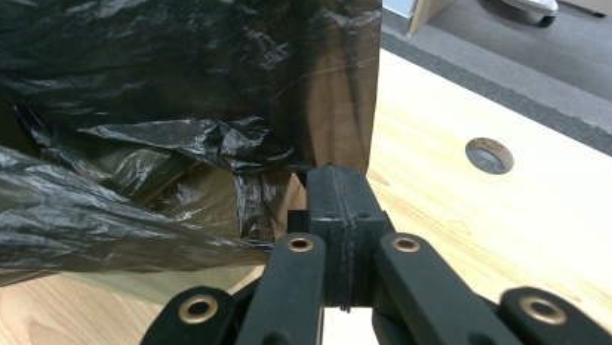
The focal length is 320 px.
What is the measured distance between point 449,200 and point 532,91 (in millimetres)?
1311

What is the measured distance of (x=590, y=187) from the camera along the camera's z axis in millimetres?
322

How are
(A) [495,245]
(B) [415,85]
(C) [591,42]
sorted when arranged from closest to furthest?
(A) [495,245]
(B) [415,85]
(C) [591,42]

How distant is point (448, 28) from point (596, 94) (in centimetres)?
66.4

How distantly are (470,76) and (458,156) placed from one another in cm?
120.0

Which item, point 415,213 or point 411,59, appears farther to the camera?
point 411,59

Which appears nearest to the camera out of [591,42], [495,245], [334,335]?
[334,335]

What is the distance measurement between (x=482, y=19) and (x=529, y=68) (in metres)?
0.391

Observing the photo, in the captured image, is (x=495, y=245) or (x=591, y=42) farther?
(x=591, y=42)

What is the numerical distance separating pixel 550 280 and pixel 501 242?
1.77 inches

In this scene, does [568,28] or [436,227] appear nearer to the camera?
[436,227]

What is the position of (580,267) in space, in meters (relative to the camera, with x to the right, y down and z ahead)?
(0.235, 0.081, 0.276)

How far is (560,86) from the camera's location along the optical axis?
1.319 m

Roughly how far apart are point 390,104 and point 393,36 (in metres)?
1.286

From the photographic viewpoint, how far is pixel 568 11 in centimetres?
164.7

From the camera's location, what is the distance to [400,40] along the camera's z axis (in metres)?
1.480

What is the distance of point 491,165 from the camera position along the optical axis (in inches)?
13.28

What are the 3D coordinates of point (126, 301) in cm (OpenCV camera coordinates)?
(-14.0, 10.1, 24.9)

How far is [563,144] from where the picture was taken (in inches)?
13.97

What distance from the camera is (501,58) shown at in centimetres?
142.1

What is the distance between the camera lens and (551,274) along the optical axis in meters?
0.271

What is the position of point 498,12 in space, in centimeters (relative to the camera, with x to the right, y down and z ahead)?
(98.6, -82.0, 163.8)

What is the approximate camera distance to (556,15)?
1.624 metres
